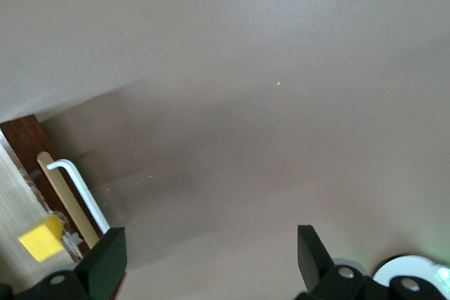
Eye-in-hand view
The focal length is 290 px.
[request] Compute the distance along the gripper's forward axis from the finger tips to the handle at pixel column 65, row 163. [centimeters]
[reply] 26.9 cm more.
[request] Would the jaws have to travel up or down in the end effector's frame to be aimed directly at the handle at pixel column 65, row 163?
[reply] To aim directly at the handle at pixel column 65, row 163, the end effector must shift, in its own frame, down.
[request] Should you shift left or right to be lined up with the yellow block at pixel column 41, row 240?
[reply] Left!
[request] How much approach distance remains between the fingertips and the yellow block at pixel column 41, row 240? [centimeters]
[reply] 26.3 cm in the pointing direction.
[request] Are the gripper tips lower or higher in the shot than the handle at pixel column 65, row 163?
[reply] In the shot, the gripper tips appear lower than the handle at pixel column 65, row 163.
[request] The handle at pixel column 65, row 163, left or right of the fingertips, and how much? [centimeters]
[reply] For the handle at pixel column 65, row 163: 23.5 cm to the left.
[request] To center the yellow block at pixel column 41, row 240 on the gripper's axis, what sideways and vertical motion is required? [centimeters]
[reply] To center the yellow block at pixel column 41, row 240 on the tool axis, the gripper moves 27.6 cm to the left and 14.7 cm down.
